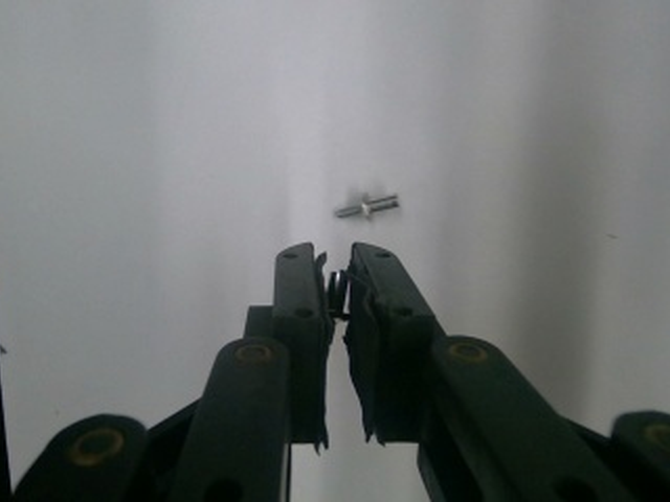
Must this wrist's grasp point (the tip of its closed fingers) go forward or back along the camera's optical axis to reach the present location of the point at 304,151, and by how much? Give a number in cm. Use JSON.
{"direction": "forward", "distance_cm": 2.8}

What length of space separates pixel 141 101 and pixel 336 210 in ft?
0.226

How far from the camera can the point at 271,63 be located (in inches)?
5.37

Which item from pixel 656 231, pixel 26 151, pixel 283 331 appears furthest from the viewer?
pixel 656 231

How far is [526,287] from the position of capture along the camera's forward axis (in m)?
0.154

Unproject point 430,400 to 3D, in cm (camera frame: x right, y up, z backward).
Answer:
(1.5, -2.4, -7.6)

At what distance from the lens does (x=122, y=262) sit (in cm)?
14.1

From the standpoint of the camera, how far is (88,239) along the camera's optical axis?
0.139m

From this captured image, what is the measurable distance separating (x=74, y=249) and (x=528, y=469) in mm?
140

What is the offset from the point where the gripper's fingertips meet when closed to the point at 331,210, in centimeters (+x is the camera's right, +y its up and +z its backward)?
(0.1, 1.9, -3.2)

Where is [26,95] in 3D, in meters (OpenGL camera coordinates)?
(-0.096, 0.048, -0.132)

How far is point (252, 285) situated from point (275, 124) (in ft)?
0.169

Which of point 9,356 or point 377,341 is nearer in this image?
point 377,341

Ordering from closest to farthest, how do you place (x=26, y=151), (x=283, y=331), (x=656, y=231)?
1. (x=283, y=331)
2. (x=26, y=151)
3. (x=656, y=231)

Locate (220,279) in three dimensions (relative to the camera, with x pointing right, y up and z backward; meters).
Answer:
(-0.037, -0.009, -0.145)

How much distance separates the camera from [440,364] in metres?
0.071

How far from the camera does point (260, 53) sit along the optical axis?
136 mm

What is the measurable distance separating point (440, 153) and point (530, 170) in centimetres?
2.9

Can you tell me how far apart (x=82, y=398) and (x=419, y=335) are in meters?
0.127

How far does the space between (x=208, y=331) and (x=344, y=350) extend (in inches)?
1.77

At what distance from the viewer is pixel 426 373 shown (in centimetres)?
7.6

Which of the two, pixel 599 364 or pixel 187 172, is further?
pixel 599 364

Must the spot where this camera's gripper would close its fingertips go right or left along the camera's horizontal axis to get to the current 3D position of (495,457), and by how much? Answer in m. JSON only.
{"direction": "right", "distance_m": 0.020}

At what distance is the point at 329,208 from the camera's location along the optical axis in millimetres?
144

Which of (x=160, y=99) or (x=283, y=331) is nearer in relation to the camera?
(x=283, y=331)

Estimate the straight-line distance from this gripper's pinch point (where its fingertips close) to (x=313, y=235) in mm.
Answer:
35

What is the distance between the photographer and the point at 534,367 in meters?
0.158
